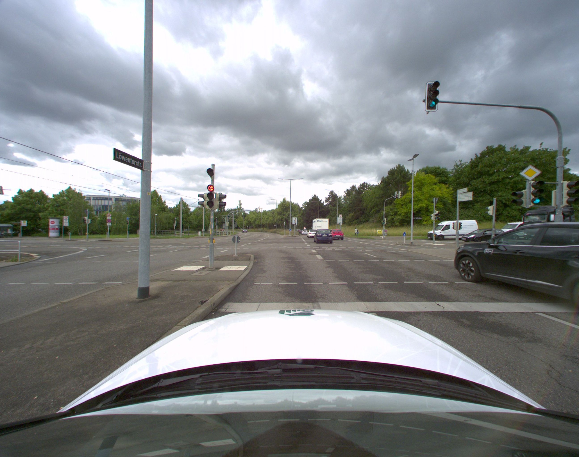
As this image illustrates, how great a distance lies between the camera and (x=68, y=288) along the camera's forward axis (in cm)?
565

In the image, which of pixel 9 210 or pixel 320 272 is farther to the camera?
pixel 9 210

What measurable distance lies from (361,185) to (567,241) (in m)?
69.6

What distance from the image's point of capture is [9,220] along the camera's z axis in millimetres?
51203

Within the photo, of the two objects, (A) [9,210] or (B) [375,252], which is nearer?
(B) [375,252]

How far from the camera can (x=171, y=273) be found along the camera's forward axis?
7162mm

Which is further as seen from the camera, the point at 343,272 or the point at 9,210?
the point at 9,210

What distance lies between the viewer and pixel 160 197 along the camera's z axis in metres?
62.8

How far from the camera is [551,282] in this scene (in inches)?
161

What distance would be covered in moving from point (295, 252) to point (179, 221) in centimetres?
6550

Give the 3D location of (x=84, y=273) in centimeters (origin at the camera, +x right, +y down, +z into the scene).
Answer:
(-733, 162, 761)

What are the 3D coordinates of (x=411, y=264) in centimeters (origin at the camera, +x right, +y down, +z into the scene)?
(483, 152, 885)

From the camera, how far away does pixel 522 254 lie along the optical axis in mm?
4547

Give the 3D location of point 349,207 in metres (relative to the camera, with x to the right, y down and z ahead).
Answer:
(19.74, -6.92, 76.12)

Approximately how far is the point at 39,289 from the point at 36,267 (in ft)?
18.9

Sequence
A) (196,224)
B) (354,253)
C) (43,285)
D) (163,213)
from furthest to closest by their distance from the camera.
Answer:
1. (196,224)
2. (163,213)
3. (354,253)
4. (43,285)

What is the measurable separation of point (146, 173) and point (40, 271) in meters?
7.97

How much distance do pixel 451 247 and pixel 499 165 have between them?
38955mm

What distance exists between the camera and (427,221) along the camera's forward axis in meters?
44.5

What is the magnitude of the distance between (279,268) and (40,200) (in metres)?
79.3

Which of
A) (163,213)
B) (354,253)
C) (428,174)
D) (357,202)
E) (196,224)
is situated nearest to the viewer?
(354,253)

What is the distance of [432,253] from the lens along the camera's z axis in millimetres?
12434

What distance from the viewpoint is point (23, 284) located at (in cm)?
615
